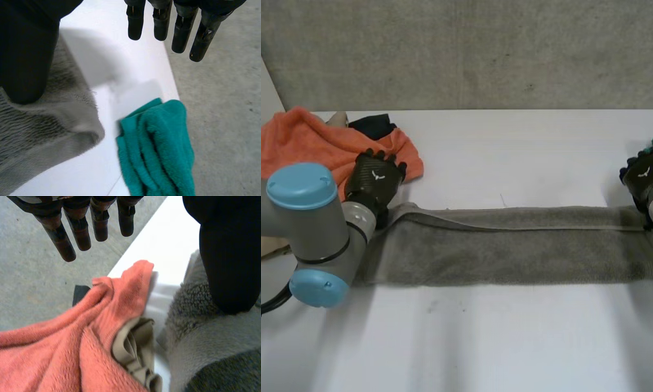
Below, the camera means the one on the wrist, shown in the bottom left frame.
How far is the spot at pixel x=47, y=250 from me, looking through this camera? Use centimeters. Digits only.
51.6

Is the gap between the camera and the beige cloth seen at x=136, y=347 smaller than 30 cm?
yep

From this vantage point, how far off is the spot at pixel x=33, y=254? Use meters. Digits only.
0.502

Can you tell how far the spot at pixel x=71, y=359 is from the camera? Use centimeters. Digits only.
14.8

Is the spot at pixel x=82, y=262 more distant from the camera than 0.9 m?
nope

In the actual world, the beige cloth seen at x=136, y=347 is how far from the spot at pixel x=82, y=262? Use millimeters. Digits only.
460

